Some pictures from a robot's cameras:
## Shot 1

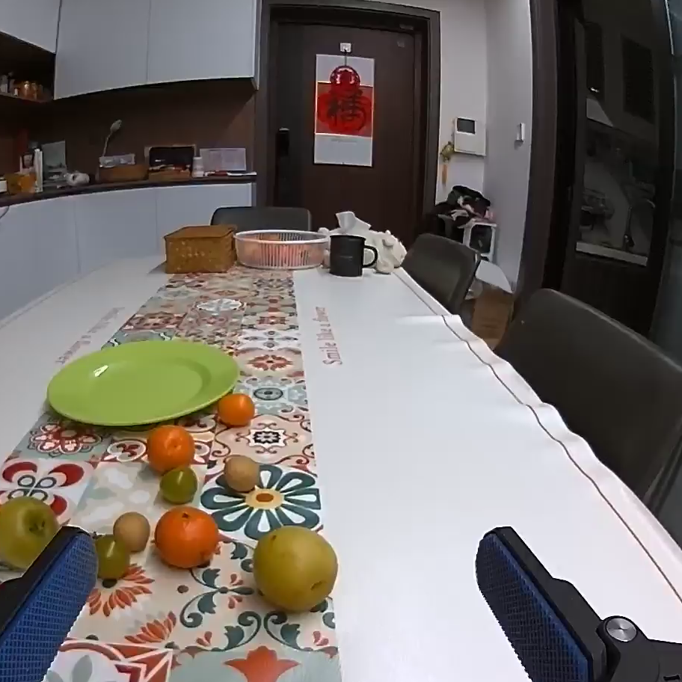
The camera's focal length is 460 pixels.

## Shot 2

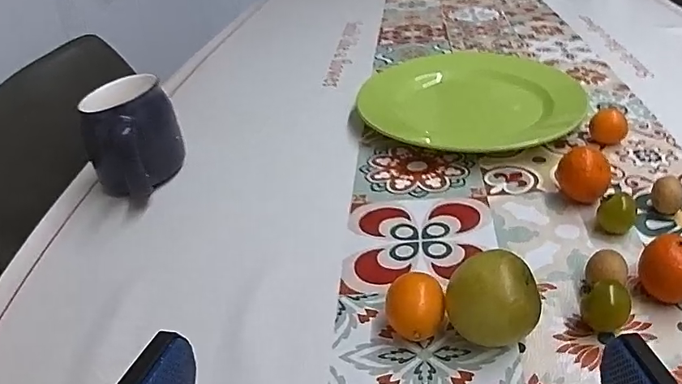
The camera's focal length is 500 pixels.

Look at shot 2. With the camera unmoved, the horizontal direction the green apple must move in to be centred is left.
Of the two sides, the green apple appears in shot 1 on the left.
